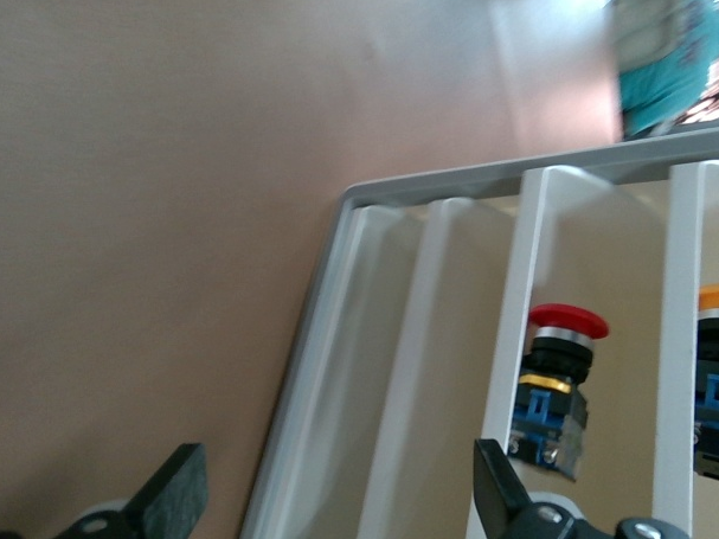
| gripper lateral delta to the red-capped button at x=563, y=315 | 10.2cm to the right. |
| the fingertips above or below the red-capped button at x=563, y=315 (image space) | Below. |
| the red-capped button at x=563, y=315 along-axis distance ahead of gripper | 5.7cm. |
